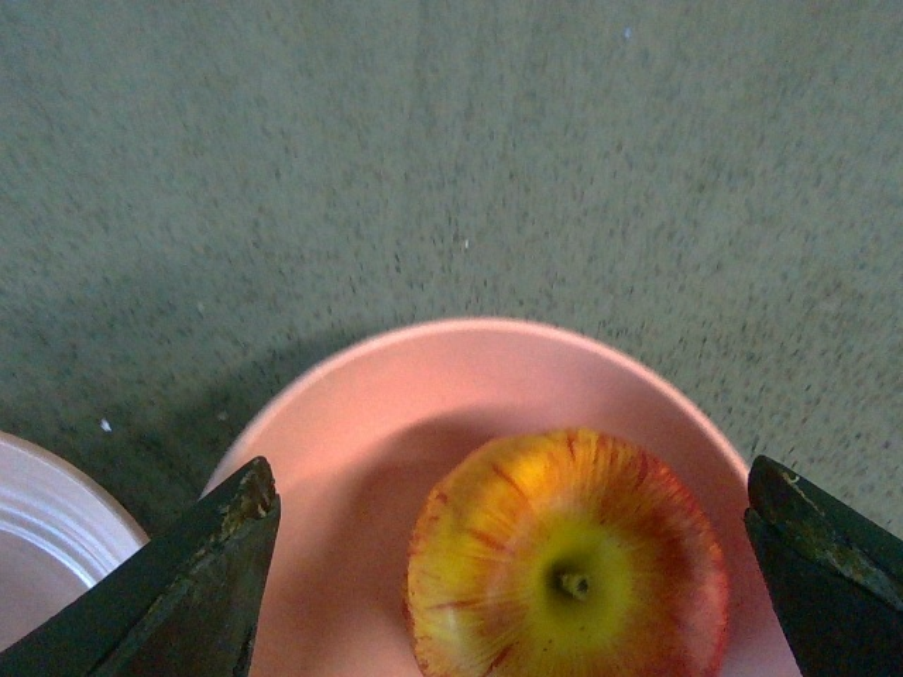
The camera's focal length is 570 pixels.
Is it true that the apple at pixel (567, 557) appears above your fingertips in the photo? no
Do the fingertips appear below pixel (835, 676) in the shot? no
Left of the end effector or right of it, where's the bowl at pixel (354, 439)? left
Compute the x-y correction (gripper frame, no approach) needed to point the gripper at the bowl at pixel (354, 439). left by 3.4 cm / down by 2.6 cm
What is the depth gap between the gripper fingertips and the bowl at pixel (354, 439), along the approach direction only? 3.9 cm
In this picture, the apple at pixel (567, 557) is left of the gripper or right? right
